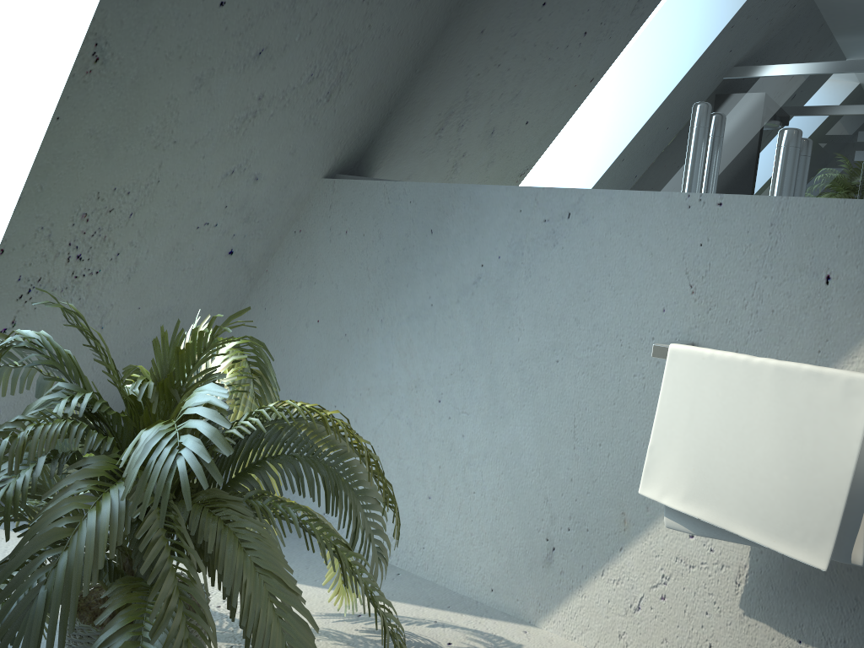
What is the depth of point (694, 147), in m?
1.849
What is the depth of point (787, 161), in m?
1.725
